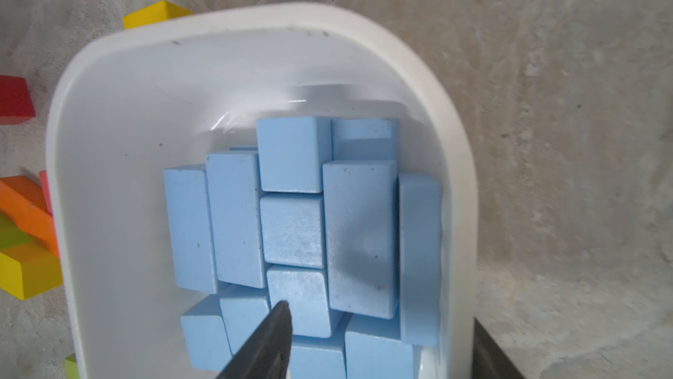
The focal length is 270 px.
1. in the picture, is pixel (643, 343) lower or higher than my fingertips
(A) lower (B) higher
A
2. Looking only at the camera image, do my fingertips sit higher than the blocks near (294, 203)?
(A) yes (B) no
B
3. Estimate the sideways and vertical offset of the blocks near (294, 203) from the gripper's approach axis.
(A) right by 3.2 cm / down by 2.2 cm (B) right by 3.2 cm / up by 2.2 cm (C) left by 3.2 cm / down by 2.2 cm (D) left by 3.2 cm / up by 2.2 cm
D
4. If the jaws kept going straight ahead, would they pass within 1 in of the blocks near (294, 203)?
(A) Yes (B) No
B
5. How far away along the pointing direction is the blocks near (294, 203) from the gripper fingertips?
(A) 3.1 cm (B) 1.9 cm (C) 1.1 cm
A
